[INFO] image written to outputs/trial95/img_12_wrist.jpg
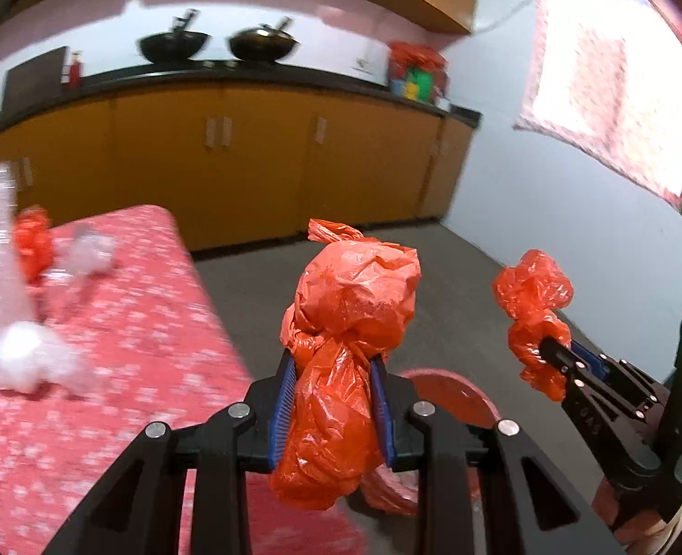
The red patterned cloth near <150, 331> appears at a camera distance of 19.9 cm.
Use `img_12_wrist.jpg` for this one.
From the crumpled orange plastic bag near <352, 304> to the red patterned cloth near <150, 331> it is 19.6 cm.
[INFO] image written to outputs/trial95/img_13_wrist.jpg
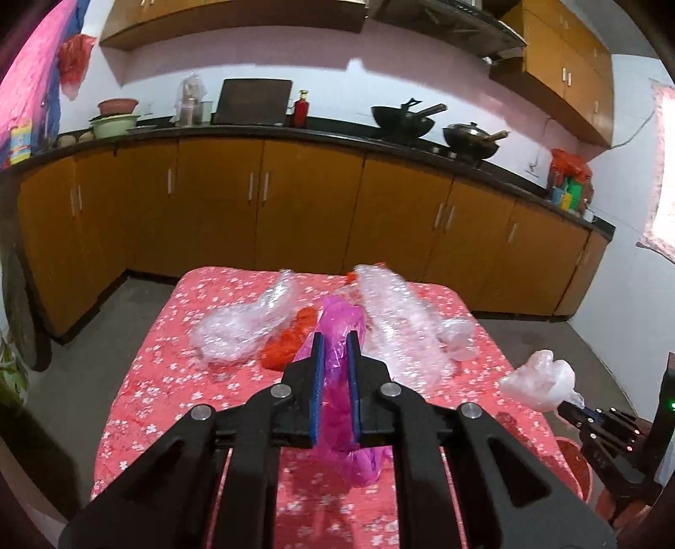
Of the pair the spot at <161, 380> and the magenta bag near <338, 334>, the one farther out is the spot at <161, 380>.
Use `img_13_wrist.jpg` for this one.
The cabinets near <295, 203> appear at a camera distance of 97.2 cm.
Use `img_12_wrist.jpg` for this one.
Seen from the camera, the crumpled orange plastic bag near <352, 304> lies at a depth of 10.2 cm.
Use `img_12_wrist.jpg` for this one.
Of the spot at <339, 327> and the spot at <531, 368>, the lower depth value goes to the spot at <339, 327>.
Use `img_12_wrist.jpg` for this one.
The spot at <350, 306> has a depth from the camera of 10.3 cm.
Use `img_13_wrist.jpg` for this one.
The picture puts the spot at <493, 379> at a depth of 31.4 cm.
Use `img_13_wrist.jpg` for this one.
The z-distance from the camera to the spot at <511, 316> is 141.8 cm.
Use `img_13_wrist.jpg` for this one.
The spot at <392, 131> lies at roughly 108.2 cm from the camera.
